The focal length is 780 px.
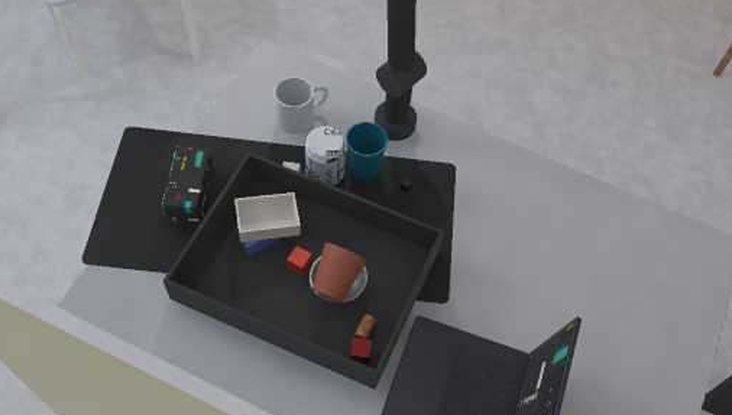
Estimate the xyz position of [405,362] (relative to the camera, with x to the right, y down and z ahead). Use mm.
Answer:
(70, 269, 1346)

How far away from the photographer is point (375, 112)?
63.06 inches

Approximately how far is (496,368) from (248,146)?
658 mm

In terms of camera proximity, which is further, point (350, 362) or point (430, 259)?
point (430, 259)

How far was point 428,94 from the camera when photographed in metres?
2.783

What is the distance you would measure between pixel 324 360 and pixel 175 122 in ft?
5.141

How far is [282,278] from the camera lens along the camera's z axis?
1.427 metres

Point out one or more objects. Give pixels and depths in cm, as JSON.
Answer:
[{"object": "cup", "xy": [337, 272], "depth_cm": 133.7}, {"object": "jar", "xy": [326, 155], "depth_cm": 144.6}, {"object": "tray", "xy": [266, 217], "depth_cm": 145.3}]

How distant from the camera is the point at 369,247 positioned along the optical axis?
146.8 centimetres

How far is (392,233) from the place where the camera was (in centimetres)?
148.3

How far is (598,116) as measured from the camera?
9.088ft

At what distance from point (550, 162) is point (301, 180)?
1.708 feet

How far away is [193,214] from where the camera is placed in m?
1.435

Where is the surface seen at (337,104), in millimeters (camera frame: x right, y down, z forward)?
(-59, -217, 1647)

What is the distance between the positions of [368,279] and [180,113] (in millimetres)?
1478

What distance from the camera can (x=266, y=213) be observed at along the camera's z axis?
57.41 inches
